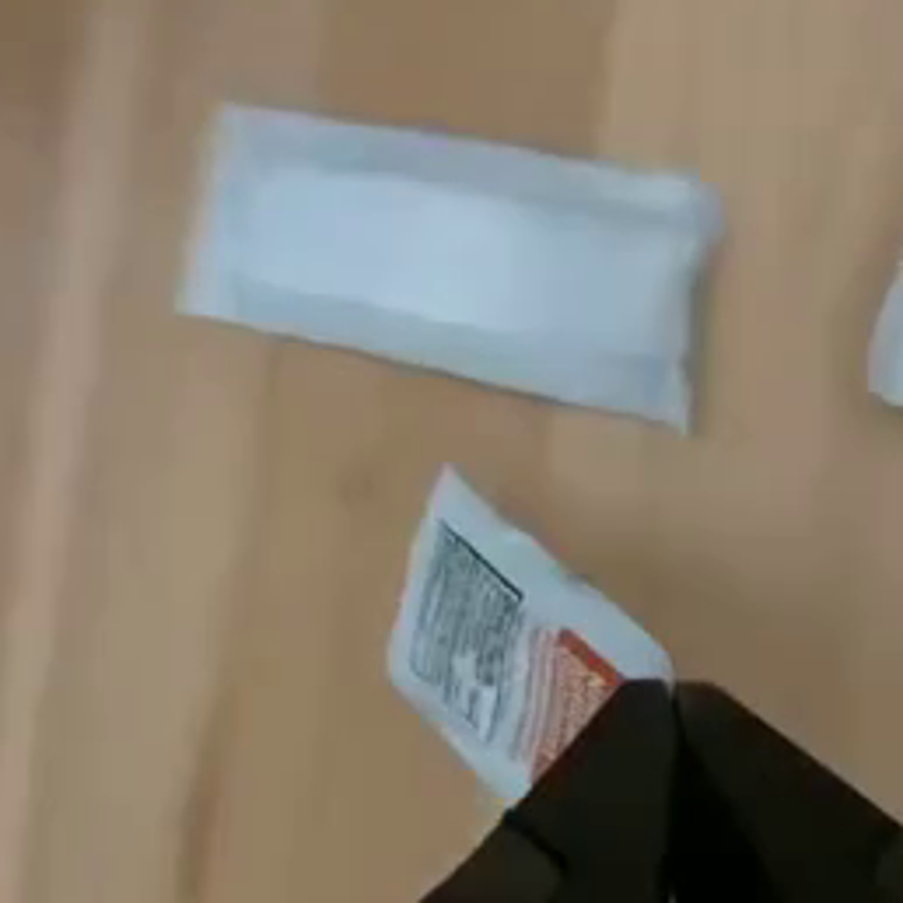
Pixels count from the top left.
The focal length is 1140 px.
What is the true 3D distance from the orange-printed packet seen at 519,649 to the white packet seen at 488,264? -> 0.057 m
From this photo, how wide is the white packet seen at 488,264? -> 0.033 m
